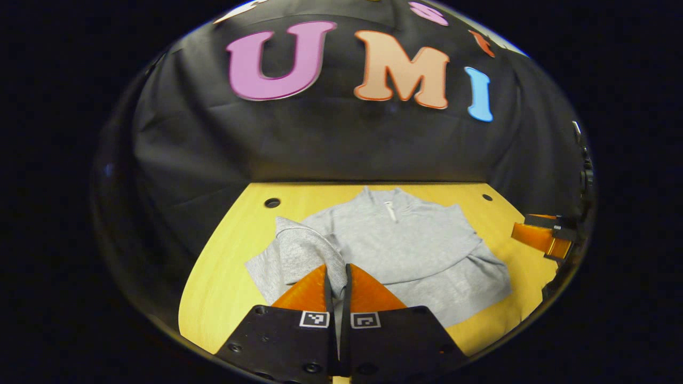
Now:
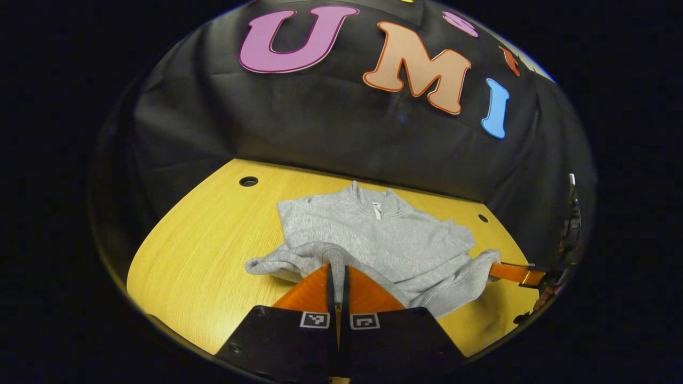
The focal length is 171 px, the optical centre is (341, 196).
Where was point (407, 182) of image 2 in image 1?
[411, 177]
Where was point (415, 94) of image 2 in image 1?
[404, 98]
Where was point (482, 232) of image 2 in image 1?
[488, 211]
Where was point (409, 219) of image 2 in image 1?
[420, 211]
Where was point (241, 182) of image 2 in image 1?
[265, 205]
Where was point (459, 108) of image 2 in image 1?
[445, 102]
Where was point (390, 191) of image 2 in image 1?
[397, 188]
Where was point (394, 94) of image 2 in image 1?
[385, 102]
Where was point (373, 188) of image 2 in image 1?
[382, 188]
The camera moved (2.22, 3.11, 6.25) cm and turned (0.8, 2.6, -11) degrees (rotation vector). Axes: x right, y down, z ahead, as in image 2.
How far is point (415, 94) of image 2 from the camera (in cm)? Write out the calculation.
Match in image 1: (404, 98)
Lens distortion: too large to triangulate
Depth by eye ≈ 35.1 cm
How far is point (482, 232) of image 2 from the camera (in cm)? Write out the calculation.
Match in image 1: (488, 211)
Lens distortion: too large to triangulate
Depth by eye ≈ 40.6 cm
